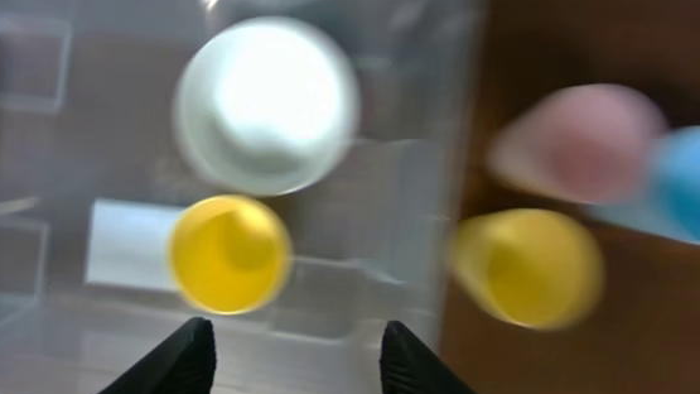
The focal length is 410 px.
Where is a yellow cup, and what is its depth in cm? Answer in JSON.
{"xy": [527, 259], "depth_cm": 29.9}
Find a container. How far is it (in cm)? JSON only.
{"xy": [34, 123], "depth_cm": 35.8}
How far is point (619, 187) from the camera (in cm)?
26.3
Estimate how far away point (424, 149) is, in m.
0.226
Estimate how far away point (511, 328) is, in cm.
34.7
